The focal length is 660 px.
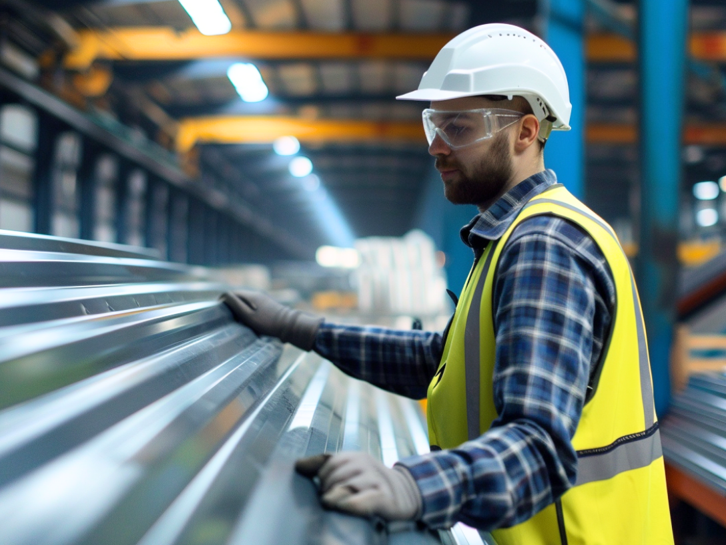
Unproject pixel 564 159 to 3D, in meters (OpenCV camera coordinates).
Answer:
(1.25, -0.70, 4.04)

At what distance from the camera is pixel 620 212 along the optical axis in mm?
21261

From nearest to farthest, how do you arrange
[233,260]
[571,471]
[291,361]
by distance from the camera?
[571,471] < [291,361] < [233,260]

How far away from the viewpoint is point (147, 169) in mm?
9776

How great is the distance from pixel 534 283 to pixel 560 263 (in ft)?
0.19

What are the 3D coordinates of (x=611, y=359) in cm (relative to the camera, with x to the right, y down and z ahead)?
(46, 16, 121)

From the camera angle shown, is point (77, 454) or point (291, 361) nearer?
point (77, 454)

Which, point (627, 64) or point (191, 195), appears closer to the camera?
point (627, 64)

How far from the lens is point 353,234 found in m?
31.3

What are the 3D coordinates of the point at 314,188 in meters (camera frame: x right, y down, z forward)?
(-1.43, -2.51, 19.68)

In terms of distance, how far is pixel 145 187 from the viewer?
11010mm

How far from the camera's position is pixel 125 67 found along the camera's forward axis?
907cm

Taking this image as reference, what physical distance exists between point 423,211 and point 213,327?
697 inches

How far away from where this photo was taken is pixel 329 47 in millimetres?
8543

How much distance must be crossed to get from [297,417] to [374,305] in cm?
541

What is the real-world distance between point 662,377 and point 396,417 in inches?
99.5

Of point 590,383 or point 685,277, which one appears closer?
point 590,383

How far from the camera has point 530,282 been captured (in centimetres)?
112

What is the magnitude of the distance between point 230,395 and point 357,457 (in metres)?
0.37

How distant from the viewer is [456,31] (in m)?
8.60

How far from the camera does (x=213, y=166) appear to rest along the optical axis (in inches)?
578

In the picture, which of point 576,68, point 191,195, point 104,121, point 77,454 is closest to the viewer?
point 77,454

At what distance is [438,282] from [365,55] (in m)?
3.48
